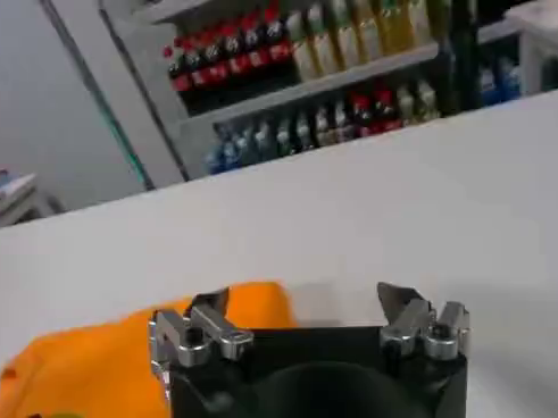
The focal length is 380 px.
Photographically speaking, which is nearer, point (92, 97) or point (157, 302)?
point (157, 302)

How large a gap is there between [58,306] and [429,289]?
0.425m

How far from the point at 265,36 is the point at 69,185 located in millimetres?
1752

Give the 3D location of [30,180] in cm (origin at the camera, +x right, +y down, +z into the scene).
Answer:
(-72.9, -8.4, 113.1)

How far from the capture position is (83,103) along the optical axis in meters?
2.068

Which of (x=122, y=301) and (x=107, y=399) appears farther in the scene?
(x=122, y=301)

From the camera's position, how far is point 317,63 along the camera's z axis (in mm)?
1214

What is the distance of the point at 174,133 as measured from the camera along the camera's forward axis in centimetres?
138.9

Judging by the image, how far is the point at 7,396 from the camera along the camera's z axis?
1.067 feet

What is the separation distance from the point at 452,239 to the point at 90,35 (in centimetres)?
207.5

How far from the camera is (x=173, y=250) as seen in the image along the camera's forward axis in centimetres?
48.1

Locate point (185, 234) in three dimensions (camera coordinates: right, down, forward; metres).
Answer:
(-0.123, 0.034, 0.505)

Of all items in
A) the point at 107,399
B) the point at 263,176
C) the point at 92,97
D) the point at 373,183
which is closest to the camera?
the point at 107,399

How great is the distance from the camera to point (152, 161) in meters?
2.197

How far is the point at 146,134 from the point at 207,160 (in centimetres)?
82.8

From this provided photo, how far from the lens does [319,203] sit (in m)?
0.453

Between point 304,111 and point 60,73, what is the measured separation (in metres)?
1.371

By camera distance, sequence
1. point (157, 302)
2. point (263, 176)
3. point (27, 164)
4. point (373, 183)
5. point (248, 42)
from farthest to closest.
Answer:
point (27, 164)
point (248, 42)
point (263, 176)
point (373, 183)
point (157, 302)

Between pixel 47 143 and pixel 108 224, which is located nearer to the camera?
pixel 108 224

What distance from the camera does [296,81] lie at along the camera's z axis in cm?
125.7

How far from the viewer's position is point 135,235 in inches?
21.83

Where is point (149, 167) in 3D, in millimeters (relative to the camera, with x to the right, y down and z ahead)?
(-749, -239, 2222)

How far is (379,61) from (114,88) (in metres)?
1.442
